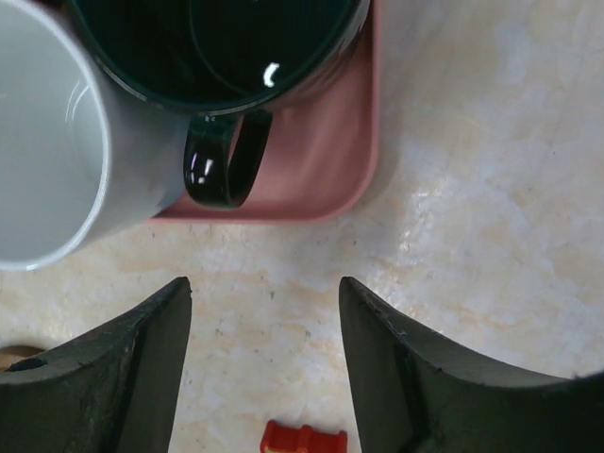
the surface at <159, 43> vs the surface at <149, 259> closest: the surface at <159, 43>
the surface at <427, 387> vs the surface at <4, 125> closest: the surface at <427, 387>
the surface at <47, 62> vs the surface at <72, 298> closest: the surface at <47, 62>
